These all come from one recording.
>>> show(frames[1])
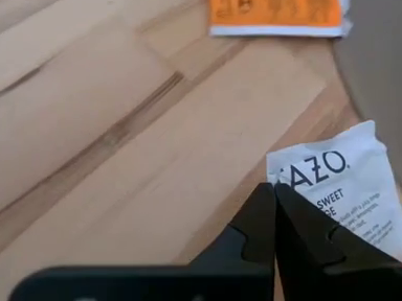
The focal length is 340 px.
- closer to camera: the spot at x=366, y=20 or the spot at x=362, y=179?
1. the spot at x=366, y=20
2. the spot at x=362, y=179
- 2
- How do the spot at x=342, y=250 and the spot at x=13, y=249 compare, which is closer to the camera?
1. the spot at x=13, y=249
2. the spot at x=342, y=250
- 2
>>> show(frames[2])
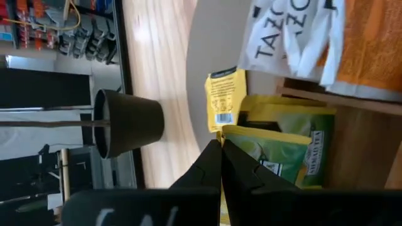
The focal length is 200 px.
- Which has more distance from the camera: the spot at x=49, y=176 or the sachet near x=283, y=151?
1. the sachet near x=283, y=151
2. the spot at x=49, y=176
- 2
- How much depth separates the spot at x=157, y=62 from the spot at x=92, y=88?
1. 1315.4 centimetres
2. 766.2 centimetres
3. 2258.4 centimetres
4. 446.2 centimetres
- 4
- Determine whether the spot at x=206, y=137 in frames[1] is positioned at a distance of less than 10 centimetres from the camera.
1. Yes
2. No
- 2
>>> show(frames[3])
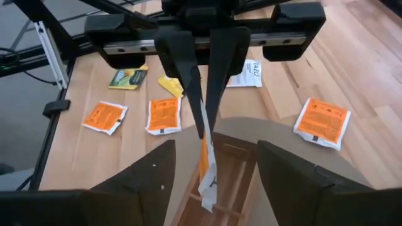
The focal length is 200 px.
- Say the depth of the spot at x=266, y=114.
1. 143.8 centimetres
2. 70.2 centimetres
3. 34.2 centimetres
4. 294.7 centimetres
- 3
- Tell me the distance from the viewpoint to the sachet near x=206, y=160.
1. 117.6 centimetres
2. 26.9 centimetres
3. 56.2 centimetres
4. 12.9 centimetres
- 4
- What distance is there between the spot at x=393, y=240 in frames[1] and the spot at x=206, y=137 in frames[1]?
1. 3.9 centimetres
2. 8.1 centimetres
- 2
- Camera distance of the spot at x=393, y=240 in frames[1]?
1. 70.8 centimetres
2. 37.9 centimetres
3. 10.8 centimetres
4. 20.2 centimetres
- 3
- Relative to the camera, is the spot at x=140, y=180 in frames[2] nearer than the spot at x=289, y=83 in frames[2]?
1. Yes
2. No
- 2
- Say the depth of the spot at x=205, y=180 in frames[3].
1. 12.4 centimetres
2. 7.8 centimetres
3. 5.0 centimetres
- 1
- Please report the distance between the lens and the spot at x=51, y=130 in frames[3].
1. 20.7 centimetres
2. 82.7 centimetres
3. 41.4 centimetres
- 3
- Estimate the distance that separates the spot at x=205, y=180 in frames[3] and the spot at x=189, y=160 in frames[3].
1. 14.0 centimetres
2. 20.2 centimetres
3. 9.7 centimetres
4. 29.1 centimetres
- 2
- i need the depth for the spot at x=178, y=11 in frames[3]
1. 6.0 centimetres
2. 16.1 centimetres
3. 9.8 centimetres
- 2
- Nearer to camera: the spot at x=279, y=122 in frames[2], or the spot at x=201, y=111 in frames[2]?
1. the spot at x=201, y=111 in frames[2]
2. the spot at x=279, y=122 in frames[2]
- 2
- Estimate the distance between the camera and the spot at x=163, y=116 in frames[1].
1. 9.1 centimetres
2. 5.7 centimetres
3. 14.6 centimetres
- 3
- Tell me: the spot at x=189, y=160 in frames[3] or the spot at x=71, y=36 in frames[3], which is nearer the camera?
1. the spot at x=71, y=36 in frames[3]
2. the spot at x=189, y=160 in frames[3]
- 2
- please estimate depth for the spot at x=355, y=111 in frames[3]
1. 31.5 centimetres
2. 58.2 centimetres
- 1
